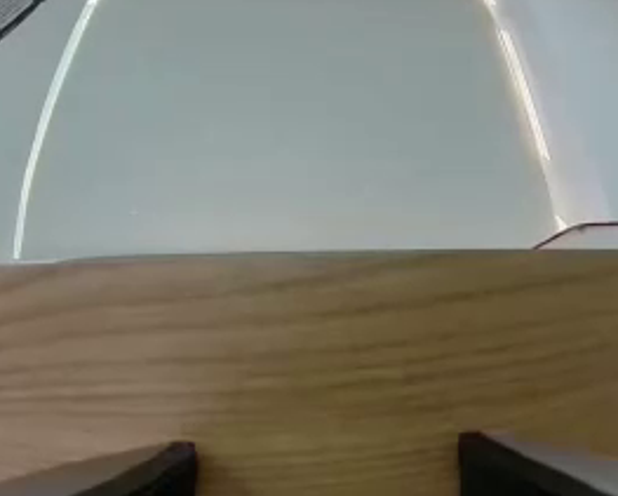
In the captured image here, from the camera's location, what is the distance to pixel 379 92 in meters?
1.165

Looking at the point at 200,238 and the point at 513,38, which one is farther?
the point at 513,38

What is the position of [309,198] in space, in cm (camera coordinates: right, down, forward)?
(-0.1, -14.3, 102.4)

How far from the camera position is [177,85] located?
1.110m

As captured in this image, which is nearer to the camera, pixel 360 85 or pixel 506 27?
pixel 360 85

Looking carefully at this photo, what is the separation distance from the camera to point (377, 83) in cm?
117.7

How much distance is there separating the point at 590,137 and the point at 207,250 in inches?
49.97

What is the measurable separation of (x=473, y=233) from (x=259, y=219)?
652 mm

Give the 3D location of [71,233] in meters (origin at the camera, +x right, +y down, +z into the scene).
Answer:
(-0.691, -0.047, 0.940)

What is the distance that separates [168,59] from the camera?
3.748ft

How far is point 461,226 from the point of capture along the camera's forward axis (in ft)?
3.425

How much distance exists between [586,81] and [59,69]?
1.936 meters

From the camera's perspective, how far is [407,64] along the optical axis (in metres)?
1.221

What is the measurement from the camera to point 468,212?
1.061m

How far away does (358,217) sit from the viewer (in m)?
1.020

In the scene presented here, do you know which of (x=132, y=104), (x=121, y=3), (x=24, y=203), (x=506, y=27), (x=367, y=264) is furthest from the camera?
(x=506, y=27)

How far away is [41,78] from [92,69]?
0.215 metres

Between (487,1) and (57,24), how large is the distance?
1.921 m

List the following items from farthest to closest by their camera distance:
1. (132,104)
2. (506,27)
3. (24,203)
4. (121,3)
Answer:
(506,27) → (121,3) → (132,104) → (24,203)

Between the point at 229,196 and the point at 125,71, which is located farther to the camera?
the point at 125,71

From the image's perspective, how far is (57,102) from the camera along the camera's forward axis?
3.497 feet

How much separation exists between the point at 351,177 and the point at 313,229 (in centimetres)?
20.4

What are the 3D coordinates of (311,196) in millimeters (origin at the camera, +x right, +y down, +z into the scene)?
(6, -151, 1027)
